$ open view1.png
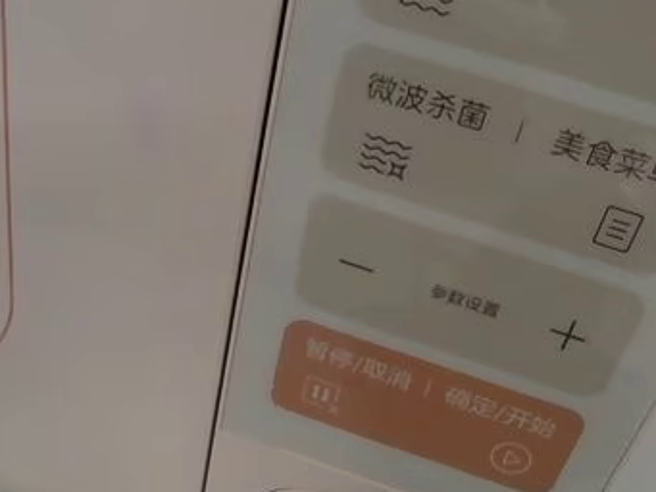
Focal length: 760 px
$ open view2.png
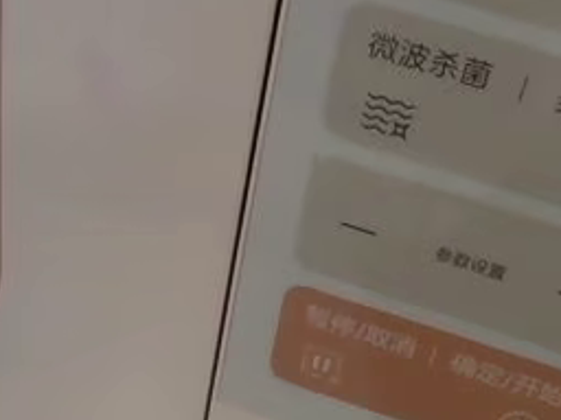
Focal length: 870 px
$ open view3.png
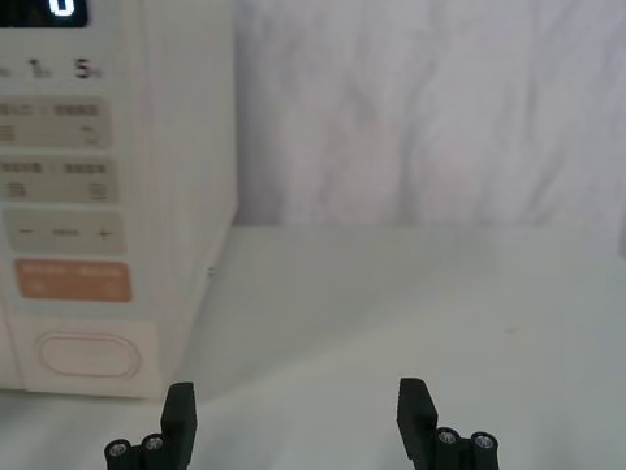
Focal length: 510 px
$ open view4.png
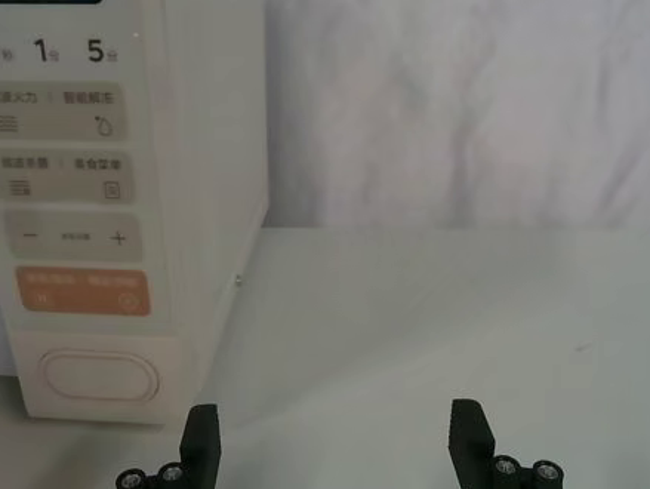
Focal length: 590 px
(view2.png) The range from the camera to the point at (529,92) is 13.1 centimetres.
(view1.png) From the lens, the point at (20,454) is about 18.8 centimetres away.
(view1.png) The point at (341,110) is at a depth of 12.3 centimetres.
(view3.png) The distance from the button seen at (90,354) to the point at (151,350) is 3.4 centimetres.
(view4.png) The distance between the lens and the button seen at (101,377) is 27.2 centimetres.
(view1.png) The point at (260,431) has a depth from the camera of 15.9 centimetres.
